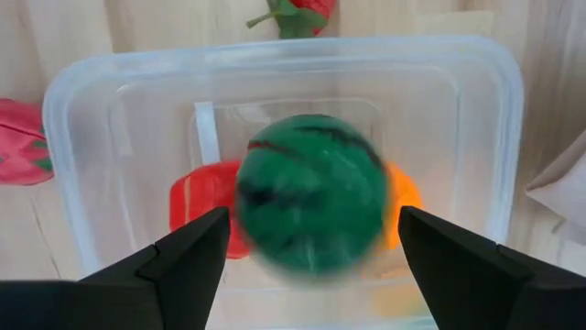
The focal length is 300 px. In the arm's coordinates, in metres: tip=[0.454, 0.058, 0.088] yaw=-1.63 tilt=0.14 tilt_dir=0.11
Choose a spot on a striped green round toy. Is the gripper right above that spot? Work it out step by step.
Striped green round toy: at (312, 183)
Where the gripper would land: (318, 218)
Gap right in the image ≈ -0.003 m
Gap up in the image ≈ 0.014 m
Image right, in the arm's axes = (cos(yaw), sin(yaw)) = (cos(-1.63), sin(-1.63)) = (-0.059, -0.998)
Image up, in the arm's axes = (-sin(yaw), cos(yaw)) = (0.998, -0.059)
Move = gap right · image right + gap up · image up = -0.003 · (-0.059, -0.998) + 0.014 · (0.998, -0.059) = (0.014, 0.002) m
Goal = tip + move = (0.454, 0.058) + (0.014, 0.002) = (0.468, 0.060) m
Length of the move = √(0.014² + 0.002²) = 0.014 m
Lined up (within 0.02 m)? 0.014 < 0.02, so yes
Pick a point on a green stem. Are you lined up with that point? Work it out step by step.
Green stem: at (253, 22)
Where the gripper would land: (318, 218)
Gap right in the image ≈ -0.034 m
Gap up in the image ≈ 0.087 m
Image right, in the arm's axes = (cos(yaw), sin(yaw)) = (cos(-1.63), sin(-1.63)) = (-0.059, -0.998)
Image up, in the arm's axes = (-sin(yaw), cos(yaw)) = (0.998, -0.059)
Move = gap right · image right + gap up · image up = -0.034 · (-0.059, -0.998) + 0.087 · (0.998, -0.059) = (0.089, 0.029) m
Goal = tip + move = (0.454, 0.058) + (0.089, 0.029) = (0.543, 0.087) m
Length of the move = √(0.089² + 0.029²) = 0.094 m
Lined up (within 0.02 m)? 0.094 ≥ 0.02, so no
